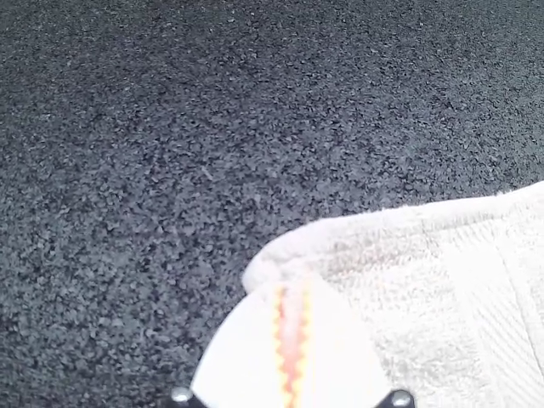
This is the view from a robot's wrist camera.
| the towel at (416, 281) camera depth | 11.8 cm |
| farther from viewpoint the spot at (60, 369) vs the spot at (38, 189) | the spot at (38, 189) |
| depth of the spot at (191, 333) | 11.2 cm |
| camera depth of the spot at (516, 282) | 12.3 cm |
